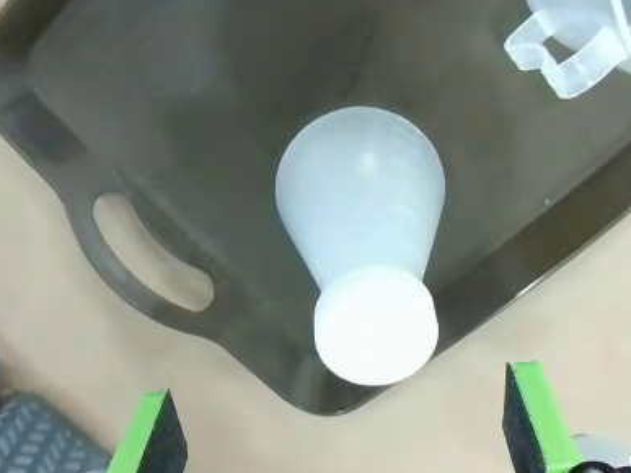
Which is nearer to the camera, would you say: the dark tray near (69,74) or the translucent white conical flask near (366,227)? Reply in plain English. Out of the dark tray near (69,74) and the translucent white conical flask near (366,227), closest to the camera is the translucent white conical flask.
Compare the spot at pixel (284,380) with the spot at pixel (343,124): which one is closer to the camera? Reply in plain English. Depth-wise, of the spot at pixel (284,380) and the spot at pixel (343,124), the nearer is the spot at pixel (343,124).
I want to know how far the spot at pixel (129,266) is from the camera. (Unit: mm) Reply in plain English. The spot at pixel (129,266) has a depth from the camera of 333 mm.
